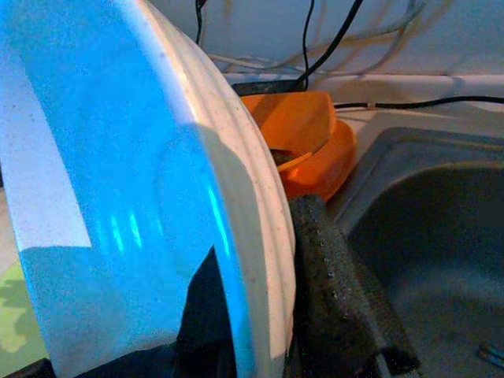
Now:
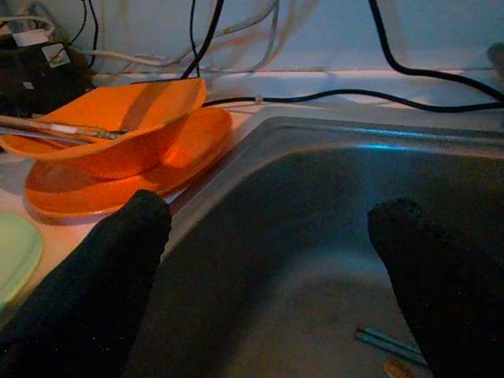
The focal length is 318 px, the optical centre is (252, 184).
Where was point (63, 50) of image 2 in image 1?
hidden
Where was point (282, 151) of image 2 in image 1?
[409, 169]
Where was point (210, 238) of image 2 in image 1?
hidden
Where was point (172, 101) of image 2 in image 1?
[291, 115]
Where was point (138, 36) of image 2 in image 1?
[240, 38]
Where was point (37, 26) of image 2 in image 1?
hidden
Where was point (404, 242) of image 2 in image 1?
on the gripper
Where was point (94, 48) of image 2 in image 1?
hidden
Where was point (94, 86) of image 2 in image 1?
hidden
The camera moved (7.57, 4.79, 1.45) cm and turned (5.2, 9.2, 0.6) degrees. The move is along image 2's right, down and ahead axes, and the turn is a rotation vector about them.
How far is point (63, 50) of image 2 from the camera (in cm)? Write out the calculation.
Match in image 1: hidden, so can't triangulate
Depth by eye ≈ 57.8 cm
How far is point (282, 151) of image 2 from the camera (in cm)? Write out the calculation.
Match in image 1: (409, 169)
Lens distortion: small
With the camera's turn undone = (409, 169) rotated by (-5.2, -9.2, -0.6) degrees = (350, 197)
Disparity in x = 350 - 282 = 68 px
Pixels from centre = 350 - 252 = 98 px
Depth = (focal length × move right - pixels from centre × move ahead) / disparity = (318 × 7.57 - 98 × 1.45) / 68 = (2407.26 - 142.1) / 68 = 2265.16 / 68 = 33.3 cm
